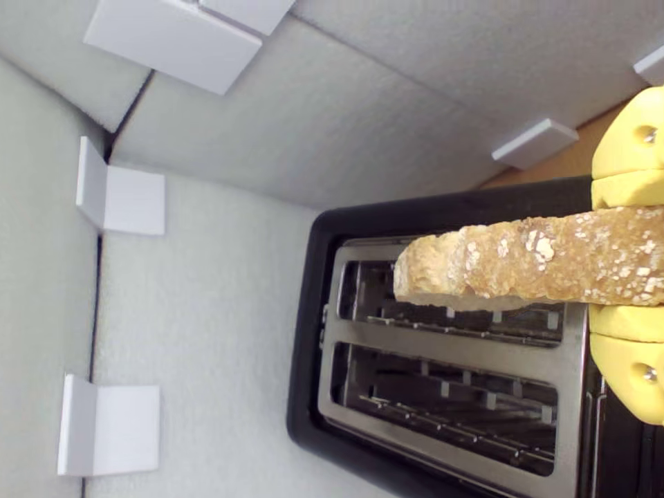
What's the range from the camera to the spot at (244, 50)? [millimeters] about 437 millimeters
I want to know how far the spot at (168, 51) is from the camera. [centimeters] about 43.3 centimeters
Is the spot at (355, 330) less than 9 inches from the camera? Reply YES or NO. NO
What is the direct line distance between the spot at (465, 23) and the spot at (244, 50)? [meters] about 0.187 meters
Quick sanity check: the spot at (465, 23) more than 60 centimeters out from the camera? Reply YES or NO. NO
